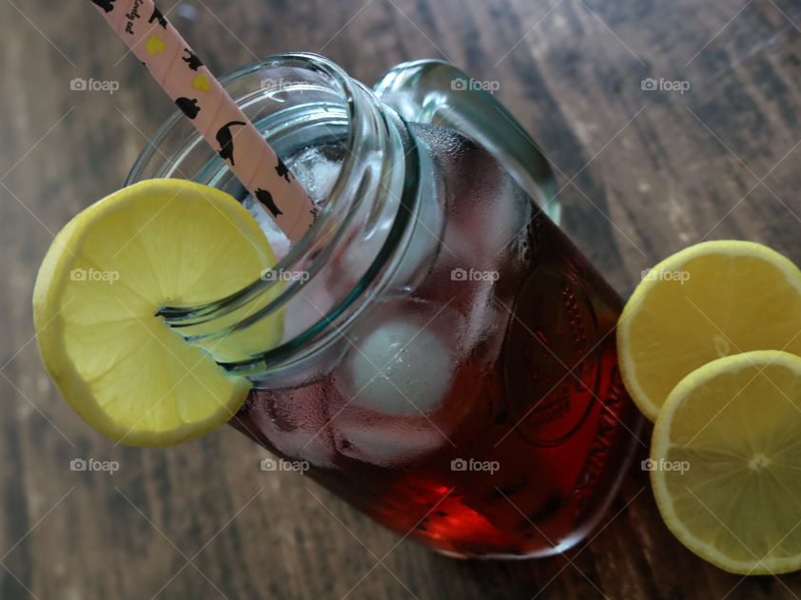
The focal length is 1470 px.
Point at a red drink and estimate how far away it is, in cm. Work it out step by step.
Pixel: (493, 402)
Edges: (386, 524), (580, 254)
Span in the image = sqrt((580 - 386)^2 + (524 - 254)^2) = 332 px
Actual span ≈ 7.9 cm
Distance from the camera = focal length * actual span / span in the image = 1470 * 7.9 / 332 = 35.0 cm
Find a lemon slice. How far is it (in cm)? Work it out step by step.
Pixel: (128, 298)
Edges: (119, 440), (176, 180)
Span in the image = sqrt((176 - 119)^2 + (440 - 180)^2) = 266 px
Actual span ≈ 5.6 cm
Distance from the camera = focal length * actual span / span in the image = 1470 * 5.6 / 266 = 30.9 cm
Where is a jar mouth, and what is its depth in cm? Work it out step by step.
Pixel: (323, 226)
Edges: (241, 372), (341, 69)
Span in the image = sqrt((341 - 241)^2 + (372 - 69)^2) = 319 px
Actual span ≈ 6.7 cm
Distance from the camera = focal length * actual span / span in the image = 1470 * 6.7 / 319 = 30.9 cm
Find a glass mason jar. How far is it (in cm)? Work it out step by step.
Pixel: (420, 312)
Edges: (272, 57), (557, 551)
Span in the image = sqrt((557 - 272)^2 + (551 - 57)^2) = 570 px
Actual span ≈ 13.2 cm
Distance from the camera = focal length * actual span / span in the image = 1470 * 13.2 / 570 = 34.0 cm
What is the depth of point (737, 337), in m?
0.382
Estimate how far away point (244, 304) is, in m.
0.297
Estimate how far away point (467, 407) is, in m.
0.332
